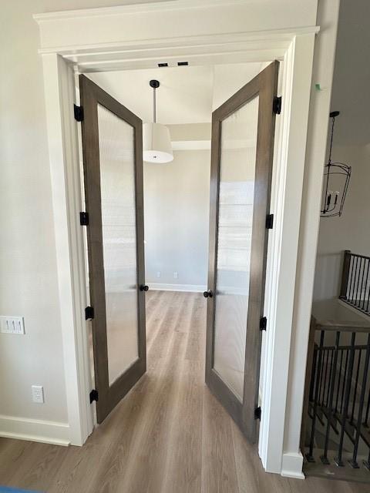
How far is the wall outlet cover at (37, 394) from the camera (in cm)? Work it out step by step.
Edge pixels: (37, 385), (38, 403)
True size ≈ 12.4 cm
Apparent size = sqrt((38 - 37)^2 + (403 - 385)^2) = 18 px
Focal length ≈ 230 px
Depth = focal length * true size / apparent size = 230 * 12.4 / 18 = 158.4 cm
